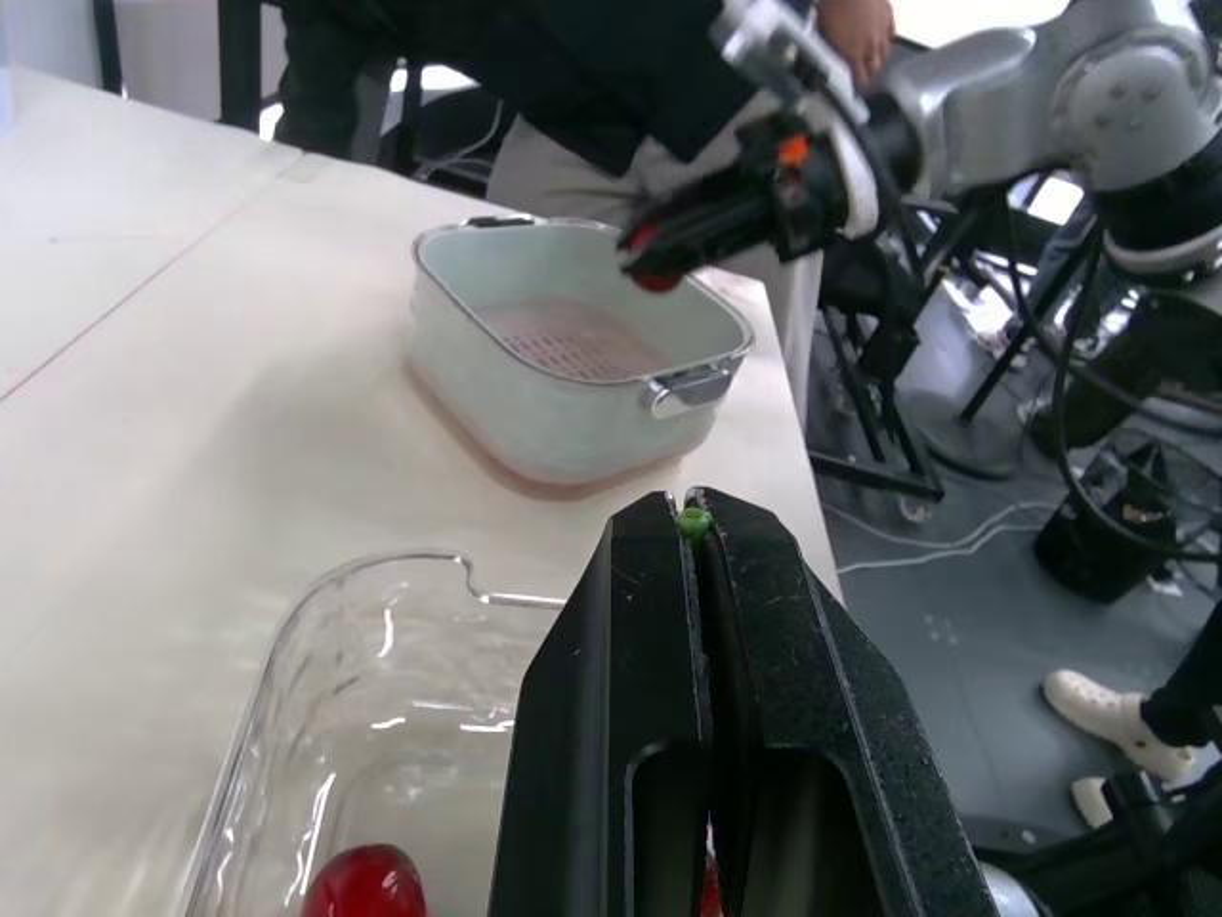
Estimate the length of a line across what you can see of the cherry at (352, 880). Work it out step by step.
True size ≈ 2.7 cm
Edges: (314, 880), (419, 880)
Apparent size = 419 - 314 = 105 px
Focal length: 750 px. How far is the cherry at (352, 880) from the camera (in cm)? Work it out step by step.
Distance from the camera = focal length * true size / apparent size = 750 * 2.7 / 105 = 19.3 cm
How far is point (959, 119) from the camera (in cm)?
29.8
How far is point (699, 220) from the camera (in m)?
0.292
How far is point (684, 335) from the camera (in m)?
0.445
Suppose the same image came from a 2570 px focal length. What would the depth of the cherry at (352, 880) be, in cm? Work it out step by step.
Distance from the camera = focal length * true size / apparent size = 2570 * 2.7 / 105 = 66.1 cm
